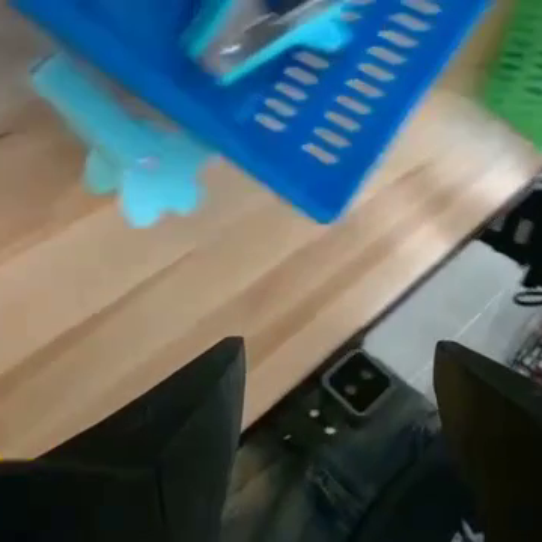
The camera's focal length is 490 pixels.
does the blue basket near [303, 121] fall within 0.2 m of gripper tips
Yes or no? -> yes
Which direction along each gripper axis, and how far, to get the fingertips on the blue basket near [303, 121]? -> 0.008 m left, 0.048 m up, 0.103 m forward
